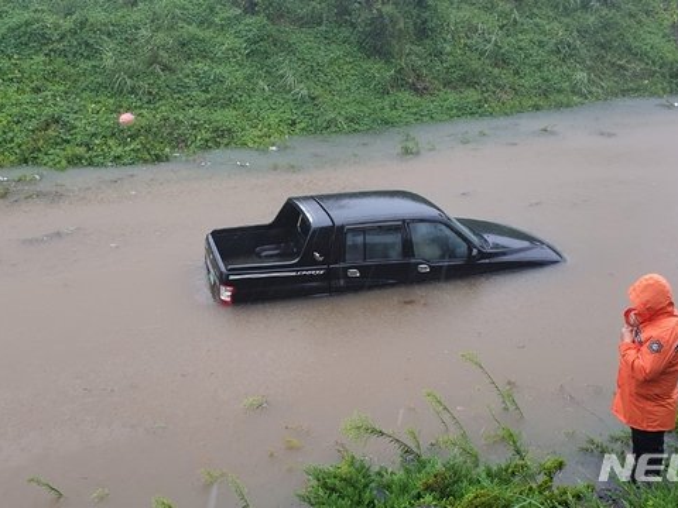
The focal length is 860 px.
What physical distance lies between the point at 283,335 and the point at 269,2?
38.0ft

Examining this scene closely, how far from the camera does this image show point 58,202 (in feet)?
38.3

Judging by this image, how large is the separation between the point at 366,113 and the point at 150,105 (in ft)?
12.5

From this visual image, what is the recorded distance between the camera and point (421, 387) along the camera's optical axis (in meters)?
7.64

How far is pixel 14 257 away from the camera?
9.97 meters

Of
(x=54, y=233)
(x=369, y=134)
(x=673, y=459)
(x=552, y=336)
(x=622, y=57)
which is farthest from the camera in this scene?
(x=622, y=57)

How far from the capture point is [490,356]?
8203 millimetres

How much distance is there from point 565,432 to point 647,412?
1.55 metres

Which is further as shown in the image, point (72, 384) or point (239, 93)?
point (239, 93)

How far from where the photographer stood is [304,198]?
9.34 meters

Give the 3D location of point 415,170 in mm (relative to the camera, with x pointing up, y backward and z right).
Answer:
(1304, -13257, 1195)

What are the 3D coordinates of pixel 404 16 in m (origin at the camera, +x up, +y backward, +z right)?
(4.98, -17.89, 1.38)

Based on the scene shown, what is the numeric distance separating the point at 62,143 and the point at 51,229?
310 centimetres

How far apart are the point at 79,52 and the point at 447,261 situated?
9540 millimetres

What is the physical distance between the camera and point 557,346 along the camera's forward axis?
8.37m

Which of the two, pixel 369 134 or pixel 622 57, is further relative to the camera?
pixel 622 57

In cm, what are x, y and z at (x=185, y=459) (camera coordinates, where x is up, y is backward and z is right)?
(-160, -668, -119)

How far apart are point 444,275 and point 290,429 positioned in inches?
113

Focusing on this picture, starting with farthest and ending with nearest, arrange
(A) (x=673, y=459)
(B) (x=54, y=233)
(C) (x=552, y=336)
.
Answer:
(B) (x=54, y=233) > (C) (x=552, y=336) > (A) (x=673, y=459)

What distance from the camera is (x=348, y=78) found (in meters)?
16.5

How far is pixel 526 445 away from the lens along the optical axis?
22.7 ft

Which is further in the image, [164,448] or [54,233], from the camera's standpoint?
[54,233]

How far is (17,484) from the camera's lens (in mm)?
6405
